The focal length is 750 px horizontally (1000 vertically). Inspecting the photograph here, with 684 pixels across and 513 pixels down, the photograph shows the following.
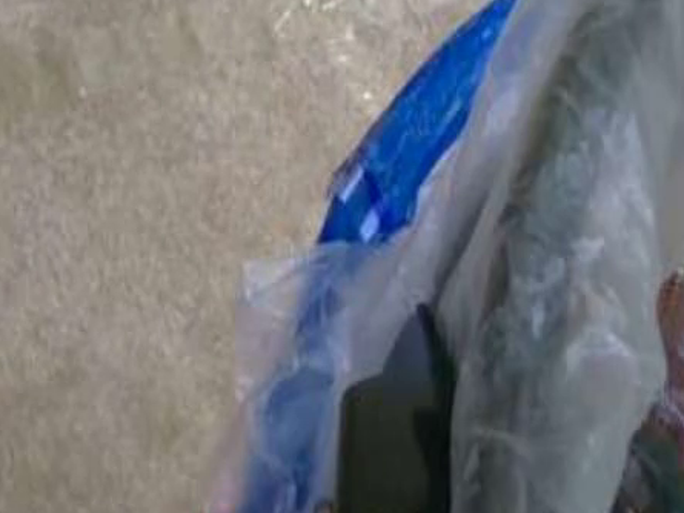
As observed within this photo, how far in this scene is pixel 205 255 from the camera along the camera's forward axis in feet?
2.014

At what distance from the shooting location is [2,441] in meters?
0.499

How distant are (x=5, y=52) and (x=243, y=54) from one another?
0.199m

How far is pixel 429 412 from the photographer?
116 mm

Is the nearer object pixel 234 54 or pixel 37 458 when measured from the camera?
pixel 37 458

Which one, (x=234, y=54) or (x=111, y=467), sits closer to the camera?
(x=111, y=467)

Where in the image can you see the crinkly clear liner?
[552,323]

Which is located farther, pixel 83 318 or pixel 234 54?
pixel 234 54

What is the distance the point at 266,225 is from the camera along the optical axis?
64.9cm

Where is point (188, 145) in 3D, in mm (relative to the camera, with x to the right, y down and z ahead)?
(-126, -68, 646)

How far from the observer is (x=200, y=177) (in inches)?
25.15

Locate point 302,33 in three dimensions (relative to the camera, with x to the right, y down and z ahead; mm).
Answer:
(-37, -159, 749)

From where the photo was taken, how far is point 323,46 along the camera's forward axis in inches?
29.67

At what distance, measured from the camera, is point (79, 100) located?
614 millimetres

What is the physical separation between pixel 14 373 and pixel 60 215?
99 millimetres

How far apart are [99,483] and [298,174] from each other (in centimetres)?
27.2

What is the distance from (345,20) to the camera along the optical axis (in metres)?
0.778

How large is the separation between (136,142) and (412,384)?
539 millimetres
